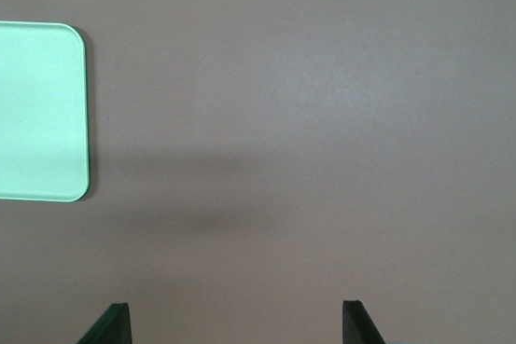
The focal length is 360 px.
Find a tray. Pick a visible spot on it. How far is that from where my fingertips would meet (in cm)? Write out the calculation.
Where the fingertips would meet: pixel (237, 307), depth ≈ 16.4 cm
Tray: pixel (22, 69), depth ≈ 53.6 cm
Forward = object depth − fingertip depth = 53.6 − 16.4 = 37.2 cm
Right of the fingertips ≈ -34.6 cm
Down from the fingertips ≈ -21.9 cm
Distance = √(forward² + right² + down²) = √(37.2² + (-34.6)² + (-21.9)²) = 55.3 cm
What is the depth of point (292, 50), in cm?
52.3
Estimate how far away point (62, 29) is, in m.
0.525
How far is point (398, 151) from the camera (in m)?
0.541
